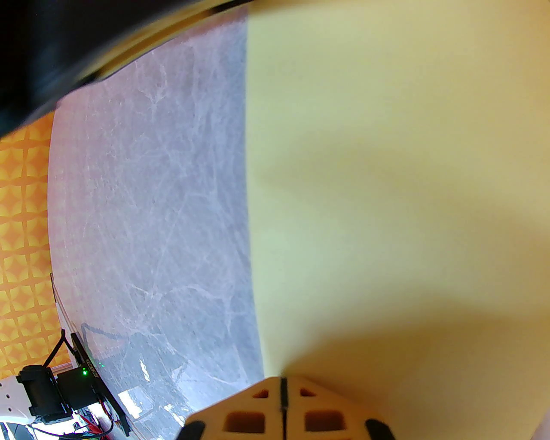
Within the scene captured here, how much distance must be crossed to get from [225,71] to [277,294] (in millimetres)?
81

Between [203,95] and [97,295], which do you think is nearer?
[203,95]

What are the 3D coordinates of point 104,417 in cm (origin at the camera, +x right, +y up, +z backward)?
(-36.1, -37.1, -40.9)

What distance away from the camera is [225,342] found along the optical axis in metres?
0.109

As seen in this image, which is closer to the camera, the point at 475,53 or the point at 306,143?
the point at 475,53

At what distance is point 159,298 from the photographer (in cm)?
13.7

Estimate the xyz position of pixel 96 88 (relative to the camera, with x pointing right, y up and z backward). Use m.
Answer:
(-0.161, 0.129, -0.184)

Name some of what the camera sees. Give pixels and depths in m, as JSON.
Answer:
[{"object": "paper", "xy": [387, 193], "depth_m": 0.065}]

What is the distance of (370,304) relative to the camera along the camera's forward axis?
7.1cm

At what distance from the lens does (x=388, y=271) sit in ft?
0.220

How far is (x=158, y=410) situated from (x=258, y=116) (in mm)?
216

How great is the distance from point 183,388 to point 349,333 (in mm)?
115

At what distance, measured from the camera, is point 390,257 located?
0.066 metres

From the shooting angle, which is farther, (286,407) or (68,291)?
(68,291)

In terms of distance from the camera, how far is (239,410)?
68 mm

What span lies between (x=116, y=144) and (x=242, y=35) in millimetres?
115

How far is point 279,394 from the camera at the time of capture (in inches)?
2.95

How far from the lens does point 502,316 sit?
5.0 cm
